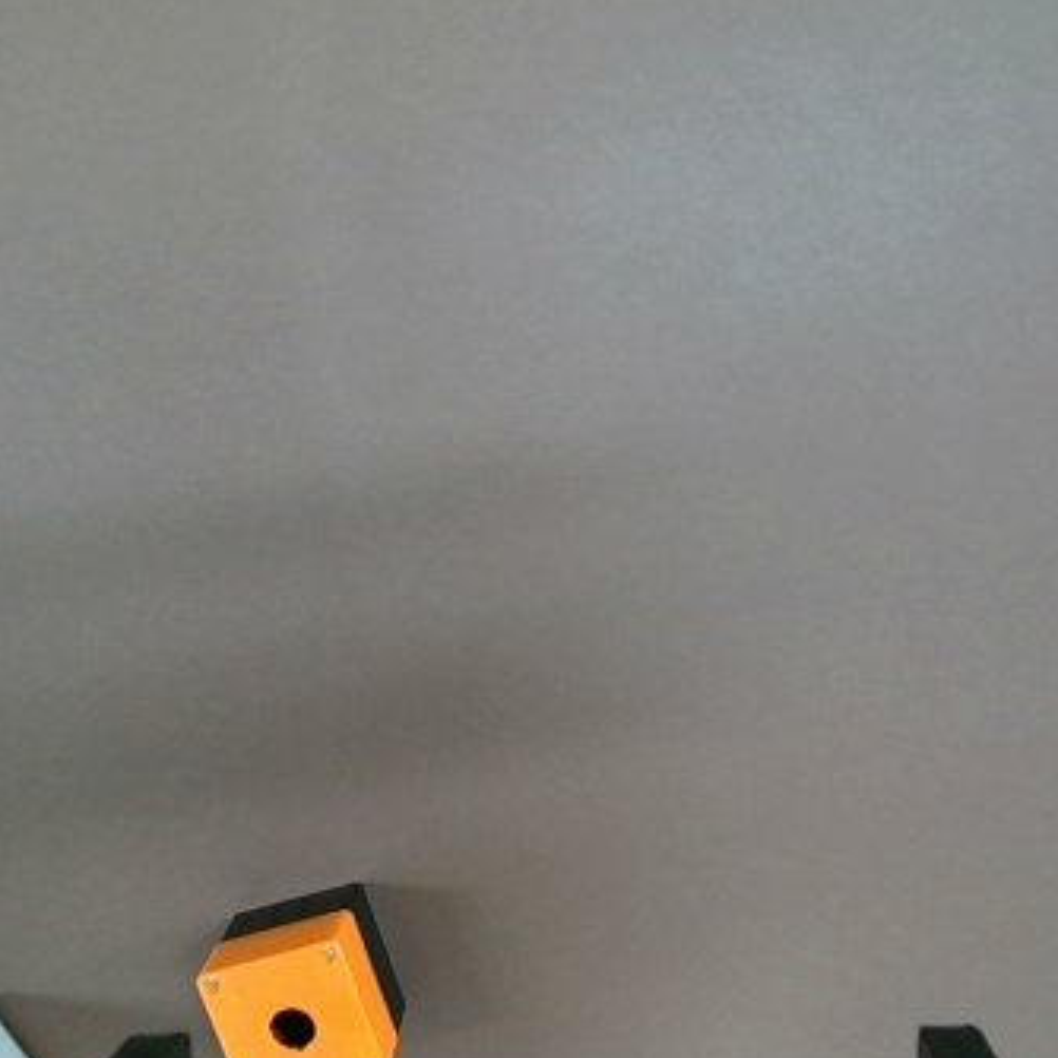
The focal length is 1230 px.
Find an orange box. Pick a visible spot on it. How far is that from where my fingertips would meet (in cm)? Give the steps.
Where the fingertips would meet: pixel (557, 1046), depth ≈ 16.4 cm
Orange box: pixel (302, 999), depth ≈ 58.1 cm
Forward = object depth − fingertip depth = 58.1 − 16.4 = 41.7 cm
Right of the fingertips ≈ -14.9 cm
Down from the fingertips ≈ 13.0 cm
Distance = √(forward² + right² + down²) = √(41.7² + (-14.9)² + 13.0²) = 46.2 cm
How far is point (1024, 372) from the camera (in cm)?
58.2
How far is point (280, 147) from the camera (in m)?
0.55
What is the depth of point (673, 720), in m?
0.62
